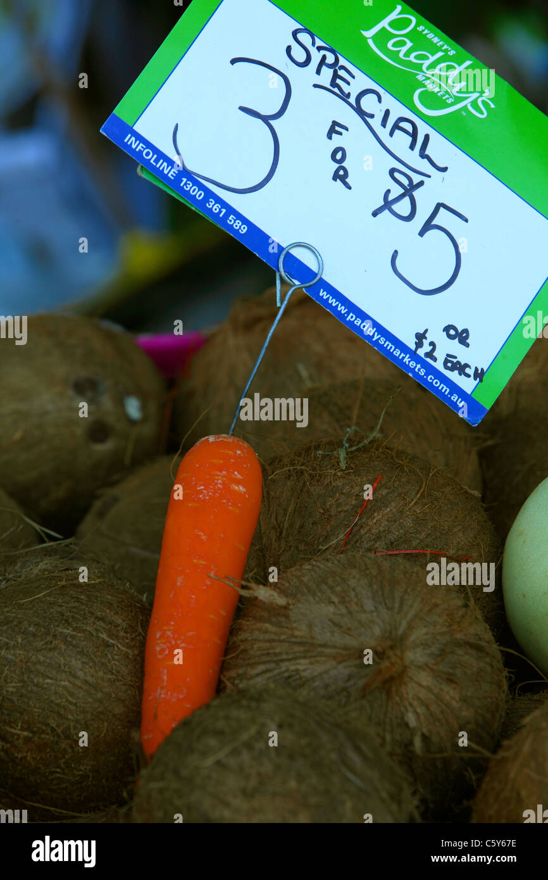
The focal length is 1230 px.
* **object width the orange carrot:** 3.4cm
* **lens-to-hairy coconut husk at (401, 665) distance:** 48.0cm
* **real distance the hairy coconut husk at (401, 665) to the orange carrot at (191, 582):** 10.3cm
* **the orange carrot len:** 14.3cm
